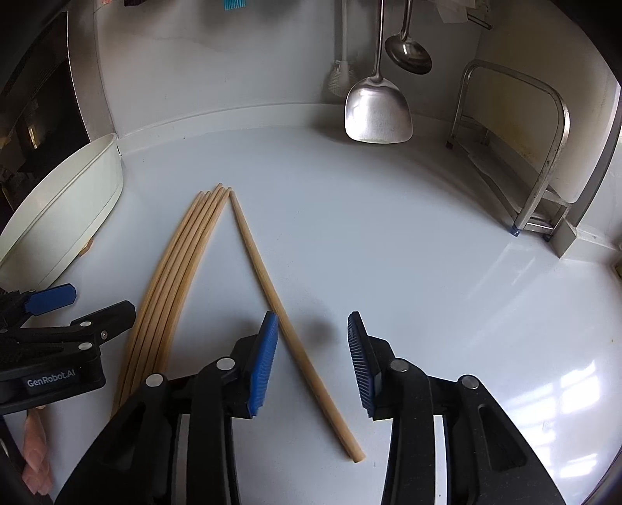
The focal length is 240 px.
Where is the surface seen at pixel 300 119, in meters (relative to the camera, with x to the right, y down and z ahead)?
(-0.019, -0.237, 0.335)

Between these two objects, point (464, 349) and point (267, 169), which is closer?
point (464, 349)

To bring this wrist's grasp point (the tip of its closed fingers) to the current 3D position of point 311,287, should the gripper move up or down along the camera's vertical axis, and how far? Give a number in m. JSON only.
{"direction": "up", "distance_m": 0.022}

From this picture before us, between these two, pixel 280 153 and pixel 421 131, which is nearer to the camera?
pixel 280 153

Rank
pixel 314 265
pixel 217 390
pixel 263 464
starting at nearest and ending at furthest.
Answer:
1. pixel 217 390
2. pixel 263 464
3. pixel 314 265

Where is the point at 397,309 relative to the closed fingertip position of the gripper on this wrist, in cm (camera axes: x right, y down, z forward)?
(5.3, -0.8, 1.4)

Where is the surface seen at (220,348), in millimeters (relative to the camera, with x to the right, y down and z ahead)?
(-54, 49, 127)

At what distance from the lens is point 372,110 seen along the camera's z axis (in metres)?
0.252

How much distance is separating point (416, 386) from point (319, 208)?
0.169 meters

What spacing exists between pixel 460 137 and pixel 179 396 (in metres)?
0.452

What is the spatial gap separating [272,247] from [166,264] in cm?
8.6

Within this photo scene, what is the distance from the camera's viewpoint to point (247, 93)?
0.309 metres

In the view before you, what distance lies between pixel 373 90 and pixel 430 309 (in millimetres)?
269

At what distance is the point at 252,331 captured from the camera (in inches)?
5.31

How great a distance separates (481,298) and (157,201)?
1.077ft

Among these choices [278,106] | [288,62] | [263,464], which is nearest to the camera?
[263,464]

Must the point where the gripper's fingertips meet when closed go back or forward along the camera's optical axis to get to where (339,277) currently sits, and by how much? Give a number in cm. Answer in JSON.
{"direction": "forward", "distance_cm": 3.0}

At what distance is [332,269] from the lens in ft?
0.537

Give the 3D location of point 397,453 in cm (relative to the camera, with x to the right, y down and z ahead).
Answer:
(2.1, 4.6, 4.2)

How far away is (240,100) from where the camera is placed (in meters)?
0.319

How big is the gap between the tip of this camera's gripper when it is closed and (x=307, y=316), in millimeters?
14

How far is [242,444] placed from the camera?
9.4cm

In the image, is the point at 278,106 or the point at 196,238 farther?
the point at 278,106

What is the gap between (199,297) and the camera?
0.489 ft

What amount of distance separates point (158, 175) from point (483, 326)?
0.395 meters

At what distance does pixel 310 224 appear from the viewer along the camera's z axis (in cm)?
19.2

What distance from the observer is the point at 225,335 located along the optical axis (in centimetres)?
13.3
